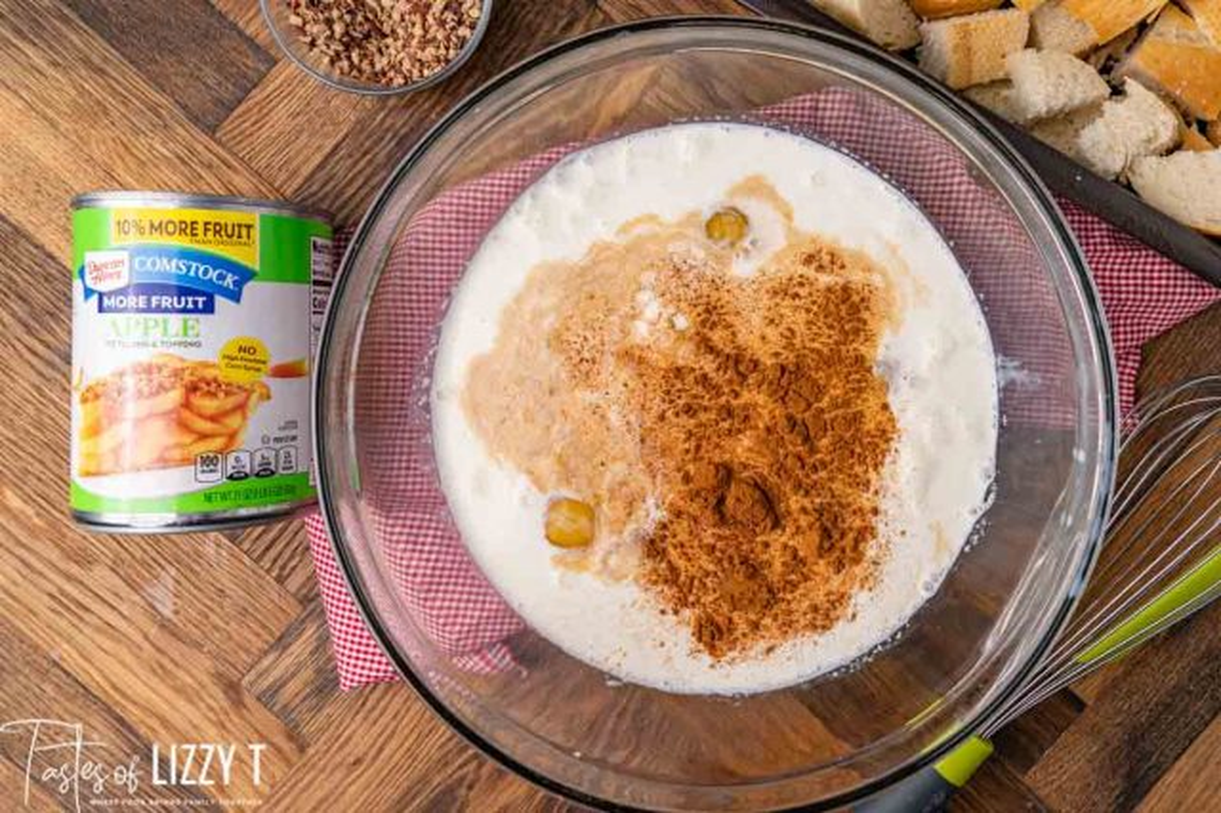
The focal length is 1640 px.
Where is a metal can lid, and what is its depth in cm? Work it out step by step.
Position in the image: (197, 203)
Edges: (75, 197), (332, 216)
Apparent size = √((332 - 75)² + (216 - 197)²) = 258 px
Real size ≈ 8.4 cm
Distance = focal length · real size / apparent size = 1640 · 8.4 / 258 = 53.4 cm
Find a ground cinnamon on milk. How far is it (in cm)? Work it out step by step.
Position in the image: (704, 420)
Edges: (556, 264), (865, 584)
Apparent size = √((865 - 556)² + (584 - 264)²) = 445 px
Real size ≈ 15.1 cm
Distance = focal length · real size / apparent size = 1640 · 15.1 / 445 = 55.6 cm
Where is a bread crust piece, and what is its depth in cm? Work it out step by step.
Position in the image: (972, 46)
Edges: (920, 63), (1029, 27)
Apparent size = √((1029 - 920)² + (63 - 27)²) = 115 px
Real size ≈ 4.2 cm
Distance = focal length · real size / apparent size = 1640 · 4.2 / 115 = 59.9 cm
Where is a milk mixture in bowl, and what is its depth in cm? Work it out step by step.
Position in the image: (712, 409)
Edges: (598, 145), (832, 667)
Apparent size = √((832 - 598)² + (667 - 145)²) = 572 px
Real size ≈ 19.6 cm
Distance = focal length · real size / apparent size = 1640 · 19.6 / 572 = 56.2 cm
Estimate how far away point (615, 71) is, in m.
0.574
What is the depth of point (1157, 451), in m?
0.597
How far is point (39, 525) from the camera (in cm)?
60.5
